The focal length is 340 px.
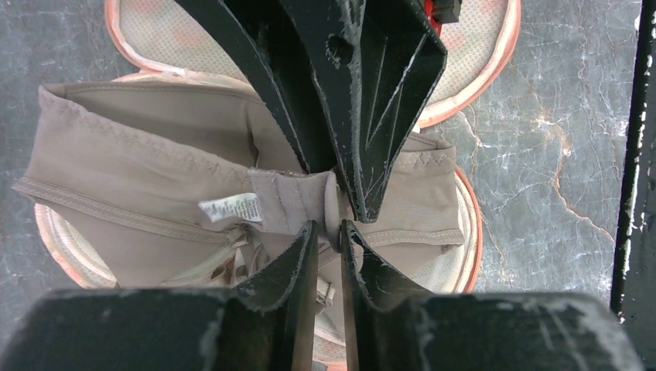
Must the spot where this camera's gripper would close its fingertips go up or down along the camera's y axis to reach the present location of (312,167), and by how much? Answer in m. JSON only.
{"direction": "up", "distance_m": 0.026}

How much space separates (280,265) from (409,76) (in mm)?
93

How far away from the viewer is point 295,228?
0.514 ft

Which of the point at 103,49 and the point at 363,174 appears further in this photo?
the point at 103,49

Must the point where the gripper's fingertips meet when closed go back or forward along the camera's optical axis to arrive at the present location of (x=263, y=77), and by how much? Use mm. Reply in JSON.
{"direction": "back", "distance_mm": 32}

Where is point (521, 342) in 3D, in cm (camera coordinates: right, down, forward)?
(1.7, 1.4, 3.1)

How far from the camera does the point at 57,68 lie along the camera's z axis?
0.275m

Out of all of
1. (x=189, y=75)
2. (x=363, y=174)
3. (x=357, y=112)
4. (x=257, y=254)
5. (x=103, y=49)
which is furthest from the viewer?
(x=103, y=49)

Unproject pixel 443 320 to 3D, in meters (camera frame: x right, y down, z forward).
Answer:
(0.011, 0.013, 0.032)

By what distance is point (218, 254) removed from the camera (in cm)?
22.3

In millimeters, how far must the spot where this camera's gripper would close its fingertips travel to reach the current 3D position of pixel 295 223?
16

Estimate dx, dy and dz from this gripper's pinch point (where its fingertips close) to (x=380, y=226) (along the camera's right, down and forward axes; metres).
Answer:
(0.031, 0.006, 0.056)

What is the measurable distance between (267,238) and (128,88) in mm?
138

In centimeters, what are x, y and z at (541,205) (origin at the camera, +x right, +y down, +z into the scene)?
(15.9, 1.5, 25.3)

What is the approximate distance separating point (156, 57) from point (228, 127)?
0.101 metres

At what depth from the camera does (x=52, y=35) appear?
27.5cm

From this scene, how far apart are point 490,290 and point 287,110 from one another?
0.219 m

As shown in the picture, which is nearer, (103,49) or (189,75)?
(189,75)

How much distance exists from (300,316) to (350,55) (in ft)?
0.229

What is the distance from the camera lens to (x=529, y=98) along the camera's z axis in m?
0.254

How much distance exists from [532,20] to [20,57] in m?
0.414

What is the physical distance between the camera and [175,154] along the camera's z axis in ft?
0.644

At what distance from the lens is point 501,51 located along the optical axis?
246 mm

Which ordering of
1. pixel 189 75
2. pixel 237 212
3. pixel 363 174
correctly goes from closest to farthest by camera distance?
pixel 363 174 < pixel 237 212 < pixel 189 75

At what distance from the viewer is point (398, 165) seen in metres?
0.215

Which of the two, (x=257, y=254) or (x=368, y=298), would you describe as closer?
(x=368, y=298)

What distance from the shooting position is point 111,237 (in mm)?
213
